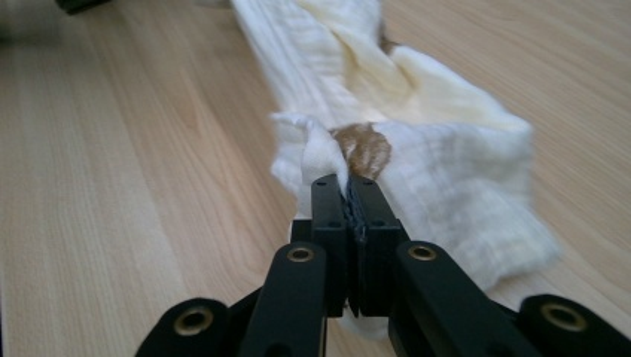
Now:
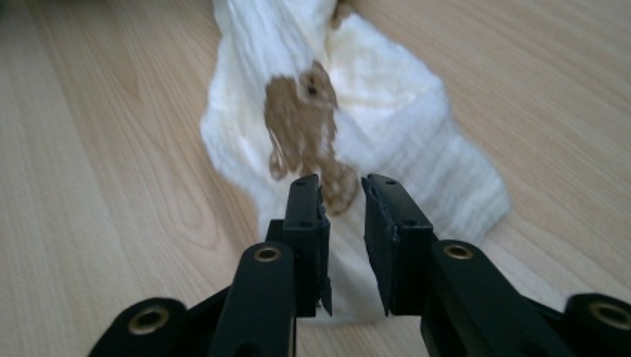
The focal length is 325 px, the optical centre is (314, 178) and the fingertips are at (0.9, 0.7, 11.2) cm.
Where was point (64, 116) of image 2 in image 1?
[126, 148]
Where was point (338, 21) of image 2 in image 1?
[389, 48]
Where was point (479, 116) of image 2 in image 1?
[549, 164]
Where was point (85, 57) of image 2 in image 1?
[145, 88]
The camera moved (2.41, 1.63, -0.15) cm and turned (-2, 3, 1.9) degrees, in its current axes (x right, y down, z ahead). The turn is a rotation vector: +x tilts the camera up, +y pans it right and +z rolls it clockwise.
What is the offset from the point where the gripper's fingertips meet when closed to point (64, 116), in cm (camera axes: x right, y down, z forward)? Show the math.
Match in image 1: (126, 148)
Lens distortion: small
With the camera's turn undone = (126, 148) rotated by (2, -3, -1.9) degrees = (101, 142)
Disparity in x = 101 - 64 = 37 px
Pixels from centre = 101 - 314 = -213 px
Depth = (focal length * move right - pixels from centre * move ahead) / disparity = (325 * 2.41 - (-213) * (-0.15)) / 37 = (783.25 - 31.95) / 37 = 751.3 / 37 = 20.3 cm
Right of the camera: about -15.8 cm
Down from the camera: about -3.9 cm
From the fingertips = (right, down, depth) - fingertips = (-15.8, -3.9, 20.3) - (0.9, 0.7, 11.2) = (-16.7, -4.6, 9.1) cm
Would the fingertips close on that exact spot? no
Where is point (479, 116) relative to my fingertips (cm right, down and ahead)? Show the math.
Match in image 1: (549, 164)
Lens distortion: small
With the camera's turn undone = (549, 164) rotated by (2, -3, -1.9) degrees = (524, 146)
Disparity in x = 524 - 479 = 45 px
Pixels from centre = 524 - 314 = 210 px
Depth = (focal length * move right - pixels from centre * move ahead) / disparity = (325 * 2.41 - 210 * (-0.15)) / 45 = (783.25 - (-31.5)) / 45 = 814.75 / 45 = 18.1 cm
Right of the camera = (x - centre x) * depth / focal length = (479 - 314) * 18.1 / 325 = 9.2 cm
Down from the camera = (y - centre y) * depth / focal length = (116 - 178) * 18.1 / 325 = -3.5 cm
From the fingertips = (right, down, depth) - fingertips = (9.2, -3.5, 18.1) - (0.9, 0.7, 11.2) = (8.3, -4.2, 6.9) cm
Would the fingertips close on that exact spot? no
